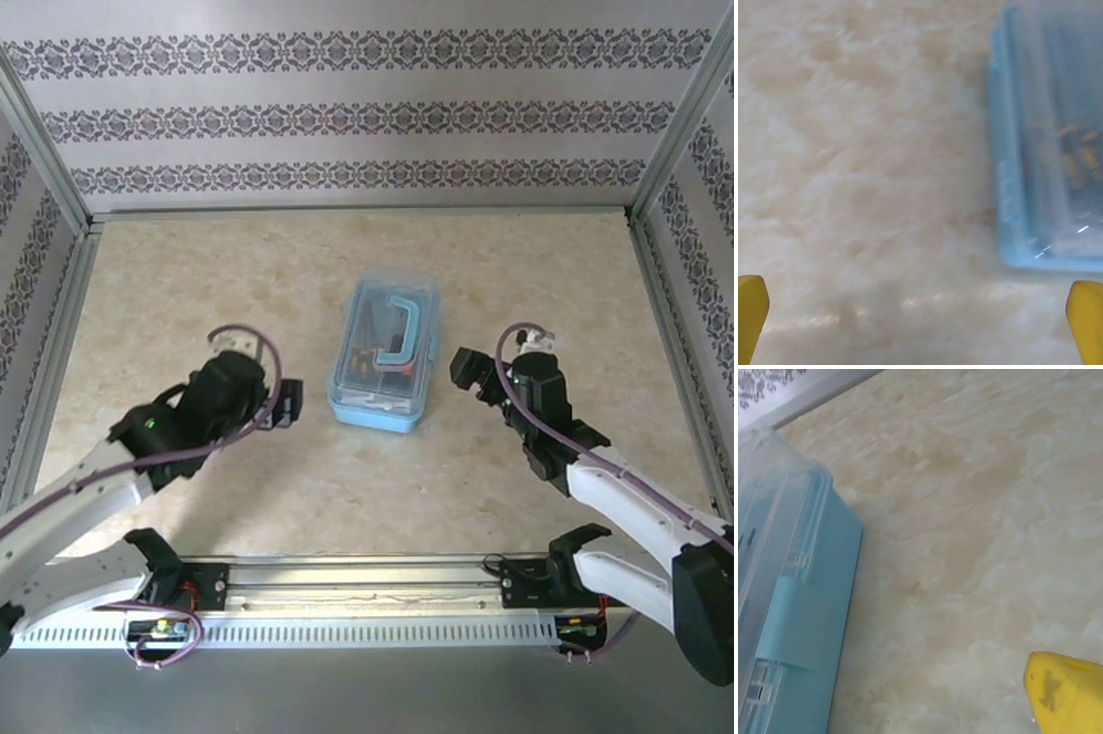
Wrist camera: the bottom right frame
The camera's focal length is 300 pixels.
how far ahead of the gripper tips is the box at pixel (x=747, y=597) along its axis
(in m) ~0.072 metres
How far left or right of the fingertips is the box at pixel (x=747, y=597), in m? left 0.073 metres
